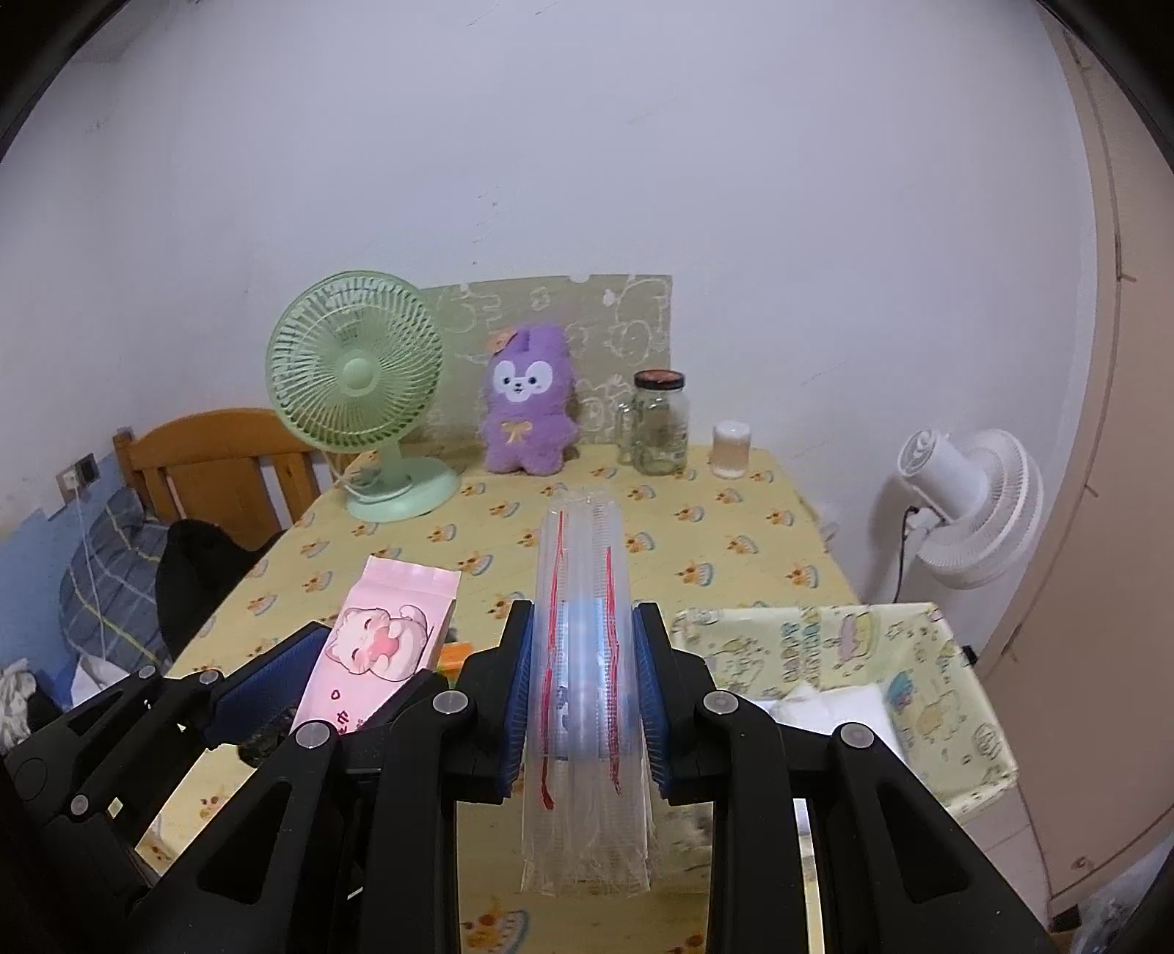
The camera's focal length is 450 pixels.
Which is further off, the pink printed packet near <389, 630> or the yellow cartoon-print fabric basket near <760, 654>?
yellow cartoon-print fabric basket
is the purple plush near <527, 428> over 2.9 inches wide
Yes
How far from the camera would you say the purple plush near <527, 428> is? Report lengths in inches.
24.7
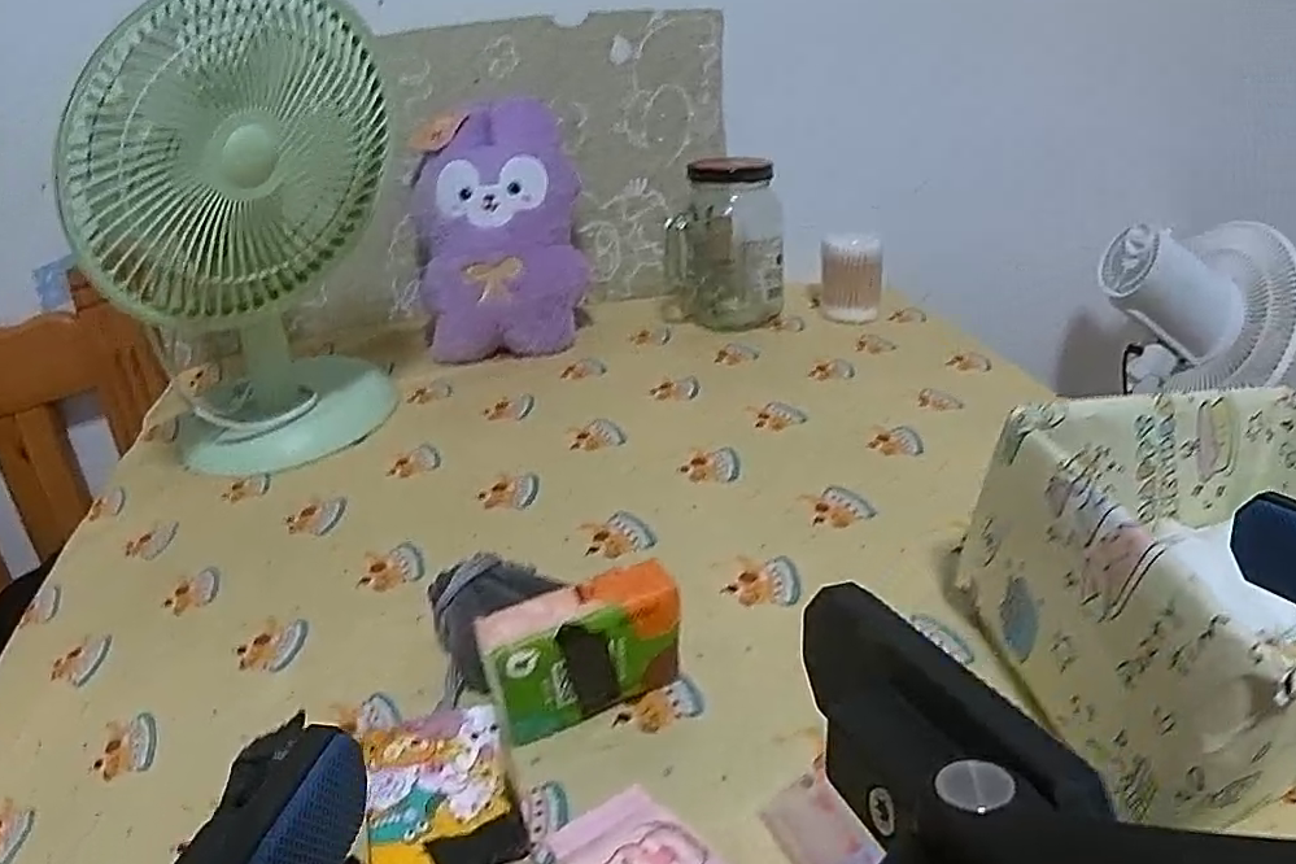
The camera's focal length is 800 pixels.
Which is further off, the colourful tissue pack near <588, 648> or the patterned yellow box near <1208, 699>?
colourful tissue pack
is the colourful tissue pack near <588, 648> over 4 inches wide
No
